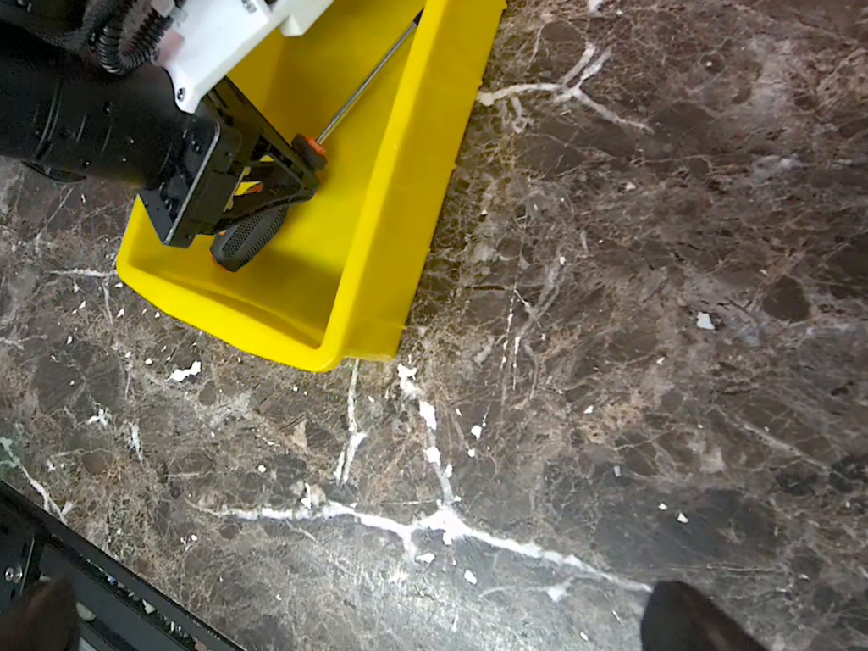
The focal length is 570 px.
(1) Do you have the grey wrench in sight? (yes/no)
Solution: no
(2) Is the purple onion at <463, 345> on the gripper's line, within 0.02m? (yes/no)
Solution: I don't see a purple onion.
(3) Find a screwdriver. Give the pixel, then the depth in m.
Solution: <366, 87>, 0.365m
